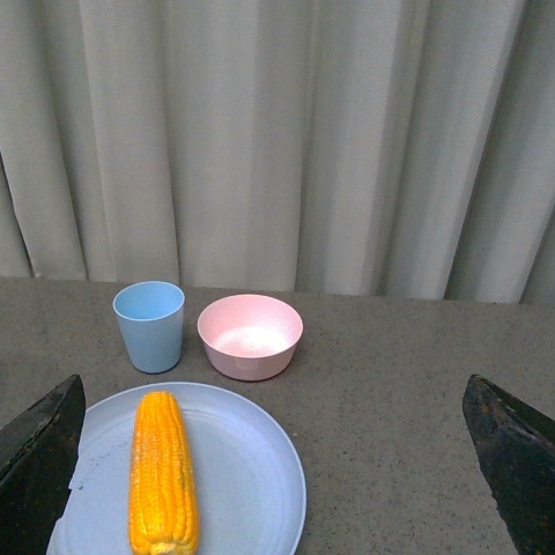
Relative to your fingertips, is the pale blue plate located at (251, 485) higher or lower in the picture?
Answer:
lower
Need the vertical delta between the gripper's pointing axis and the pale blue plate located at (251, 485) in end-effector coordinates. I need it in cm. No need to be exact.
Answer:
27 cm down
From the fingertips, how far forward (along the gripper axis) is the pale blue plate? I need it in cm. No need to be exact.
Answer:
17 cm
